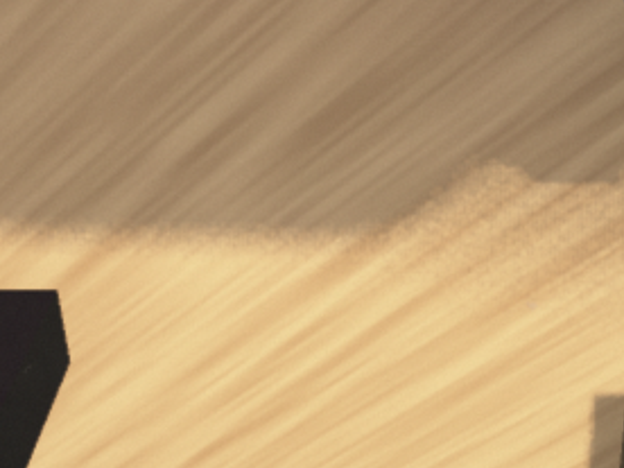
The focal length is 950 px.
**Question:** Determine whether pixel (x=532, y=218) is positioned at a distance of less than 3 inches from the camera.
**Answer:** no

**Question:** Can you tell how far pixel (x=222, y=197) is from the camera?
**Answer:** 6.3 inches

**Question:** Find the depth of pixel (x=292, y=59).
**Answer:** 5.7 inches

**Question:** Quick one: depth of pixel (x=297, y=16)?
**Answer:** 5.5 inches

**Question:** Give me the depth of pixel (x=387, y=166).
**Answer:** 6.1 inches

